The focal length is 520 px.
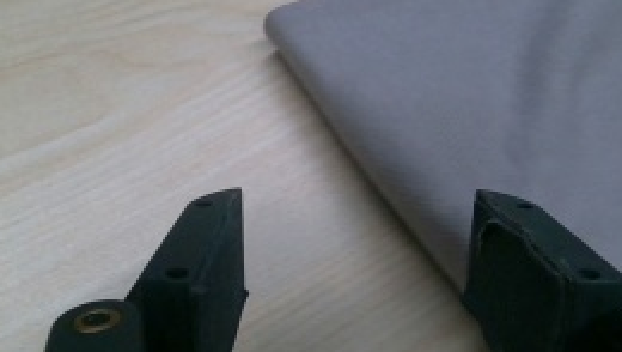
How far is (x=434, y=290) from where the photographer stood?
0.13 metres

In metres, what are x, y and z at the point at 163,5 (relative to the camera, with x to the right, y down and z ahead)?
(-0.047, -0.054, 0.171)

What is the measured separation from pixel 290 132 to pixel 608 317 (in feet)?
0.32

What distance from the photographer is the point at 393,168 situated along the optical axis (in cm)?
13.1

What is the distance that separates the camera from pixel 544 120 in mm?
139

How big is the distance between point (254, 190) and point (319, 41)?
0.164 feet

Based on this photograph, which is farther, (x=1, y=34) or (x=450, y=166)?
(x=1, y=34)

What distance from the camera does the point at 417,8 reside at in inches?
6.48

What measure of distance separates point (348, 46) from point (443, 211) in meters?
0.07

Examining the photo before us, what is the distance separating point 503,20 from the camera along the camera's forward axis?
16.6 centimetres

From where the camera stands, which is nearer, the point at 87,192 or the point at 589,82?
the point at 87,192

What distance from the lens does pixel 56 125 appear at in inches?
5.64

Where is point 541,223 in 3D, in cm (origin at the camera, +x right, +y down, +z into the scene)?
(3.8, 0.8, 8.4)

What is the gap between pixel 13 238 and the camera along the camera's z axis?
125 millimetres

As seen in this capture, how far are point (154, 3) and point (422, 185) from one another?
0.354 ft

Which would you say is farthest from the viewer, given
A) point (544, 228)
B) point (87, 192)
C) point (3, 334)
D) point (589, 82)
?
point (589, 82)

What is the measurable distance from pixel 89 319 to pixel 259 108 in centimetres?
9.4

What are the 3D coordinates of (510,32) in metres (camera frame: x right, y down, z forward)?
(0.062, -0.045, 0.163)

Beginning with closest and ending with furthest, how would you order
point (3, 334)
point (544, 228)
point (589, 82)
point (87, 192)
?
1. point (544, 228)
2. point (3, 334)
3. point (87, 192)
4. point (589, 82)

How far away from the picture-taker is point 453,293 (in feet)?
0.42

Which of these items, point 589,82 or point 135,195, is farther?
point 589,82

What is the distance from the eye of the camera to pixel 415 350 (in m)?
0.12

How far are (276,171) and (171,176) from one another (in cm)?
2.8
